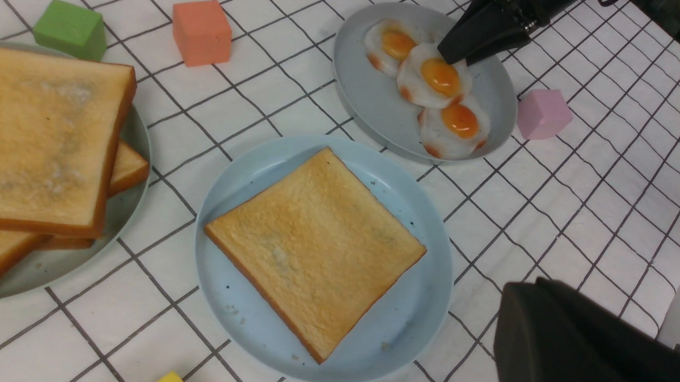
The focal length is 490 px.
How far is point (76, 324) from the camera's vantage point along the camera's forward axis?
0.940 ft

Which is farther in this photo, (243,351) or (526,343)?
(243,351)

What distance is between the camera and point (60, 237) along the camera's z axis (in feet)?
0.95

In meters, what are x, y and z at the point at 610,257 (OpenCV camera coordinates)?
(0.244, 0.060, 0.442)

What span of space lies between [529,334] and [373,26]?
0.43 m

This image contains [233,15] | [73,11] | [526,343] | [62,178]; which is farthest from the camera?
[233,15]

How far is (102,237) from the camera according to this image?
30.8 cm

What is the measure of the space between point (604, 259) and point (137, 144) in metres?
0.40

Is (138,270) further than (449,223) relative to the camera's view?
No

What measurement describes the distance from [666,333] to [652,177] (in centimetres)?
17.4

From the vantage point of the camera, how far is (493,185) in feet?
1.45

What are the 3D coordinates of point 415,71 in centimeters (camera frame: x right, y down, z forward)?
(7.1, -11.2, 45.9)

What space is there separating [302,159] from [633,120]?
0.40 meters

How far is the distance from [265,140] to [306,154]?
35 mm

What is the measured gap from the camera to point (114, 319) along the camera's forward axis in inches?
11.57

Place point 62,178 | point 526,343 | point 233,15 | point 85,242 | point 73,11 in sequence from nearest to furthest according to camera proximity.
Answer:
point 526,343 → point 62,178 → point 85,242 → point 73,11 → point 233,15

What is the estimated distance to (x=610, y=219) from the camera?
46.5cm

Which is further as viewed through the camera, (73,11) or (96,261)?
(73,11)

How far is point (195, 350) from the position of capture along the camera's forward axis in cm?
29.9

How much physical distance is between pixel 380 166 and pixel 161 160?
0.546 ft

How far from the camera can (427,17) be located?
1.660ft

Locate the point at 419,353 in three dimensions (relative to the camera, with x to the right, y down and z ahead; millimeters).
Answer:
(52, 107, 322)

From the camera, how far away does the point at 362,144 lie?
1.370 feet
